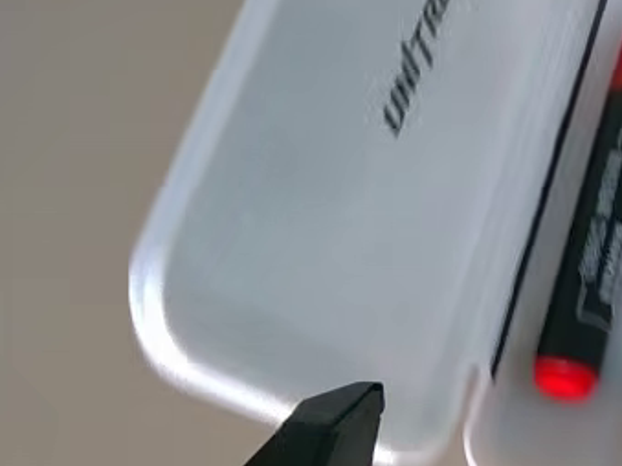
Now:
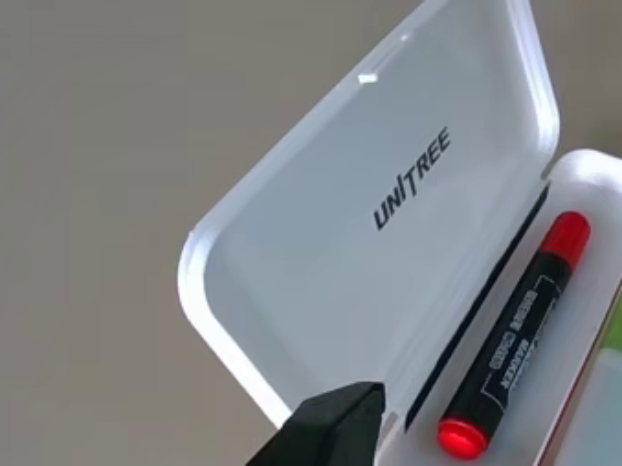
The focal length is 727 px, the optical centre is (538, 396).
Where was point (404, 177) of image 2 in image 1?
[411, 41]
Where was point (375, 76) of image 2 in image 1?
out of view
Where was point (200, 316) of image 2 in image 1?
[180, 364]
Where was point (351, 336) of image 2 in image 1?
[396, 291]
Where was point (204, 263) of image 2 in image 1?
[156, 296]
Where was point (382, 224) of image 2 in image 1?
[397, 125]
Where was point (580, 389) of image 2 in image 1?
out of view
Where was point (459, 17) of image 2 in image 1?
out of view
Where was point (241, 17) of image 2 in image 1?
out of view
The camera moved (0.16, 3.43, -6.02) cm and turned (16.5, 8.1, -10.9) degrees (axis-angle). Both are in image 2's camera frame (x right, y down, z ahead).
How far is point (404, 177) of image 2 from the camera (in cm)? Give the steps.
In image 1: (411, 41)
Lens distortion: small
With the camera's turn undone = (411, 41) rotated by (-16.5, -8.1, 10.9) degrees = (366, 242)
Shift in y = 242 − 177 = 65 px
Pixels from centre = 242 − 396 = -154 px
Depth = (focal length × move down − pixels from centre × move ahead) / shift = (727 × 3.43 − (-154) × (-6.02)) / 65 = (2493.61 − 927.08) / 65 = 1566.53 / 65 = 24.1 cm
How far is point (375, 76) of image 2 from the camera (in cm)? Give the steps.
In image 1: out of view, so can't triangulate
Estimated depth ≈ 22.0 cm
